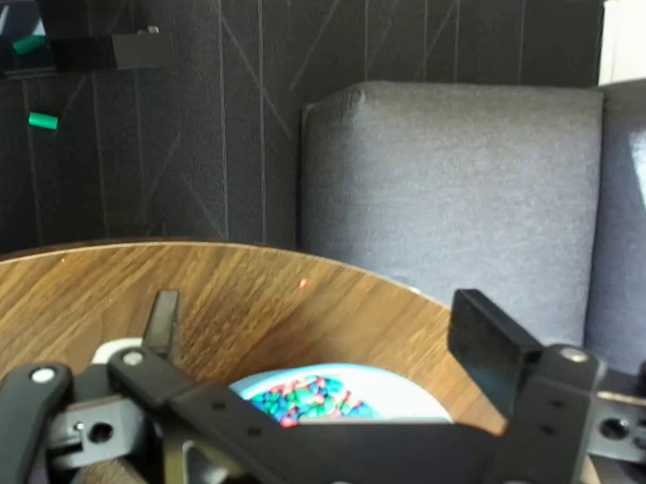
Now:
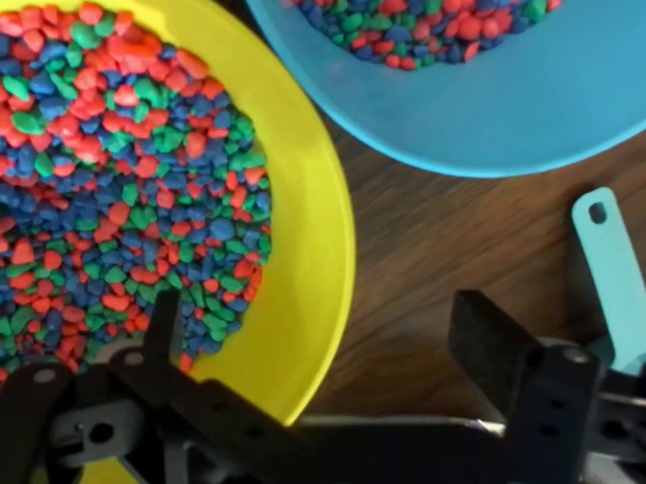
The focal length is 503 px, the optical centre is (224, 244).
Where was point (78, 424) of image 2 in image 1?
on the gripper
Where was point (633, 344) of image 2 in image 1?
out of view
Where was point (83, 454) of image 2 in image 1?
on the gripper
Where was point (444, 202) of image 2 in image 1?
out of view
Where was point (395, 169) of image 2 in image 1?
out of view
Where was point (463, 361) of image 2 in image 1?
on the gripper
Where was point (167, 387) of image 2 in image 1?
on the gripper
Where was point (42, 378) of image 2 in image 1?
on the gripper
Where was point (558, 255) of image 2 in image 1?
out of view
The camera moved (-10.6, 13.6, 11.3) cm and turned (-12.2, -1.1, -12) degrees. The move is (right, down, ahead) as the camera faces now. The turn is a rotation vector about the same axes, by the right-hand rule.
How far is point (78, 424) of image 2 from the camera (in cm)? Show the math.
In image 1: it moves with the camera, so can't triangulate
Depth ≈ 11.0 cm
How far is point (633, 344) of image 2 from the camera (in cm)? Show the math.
In image 1: out of view, so can't triangulate
Depth ≈ 24.3 cm
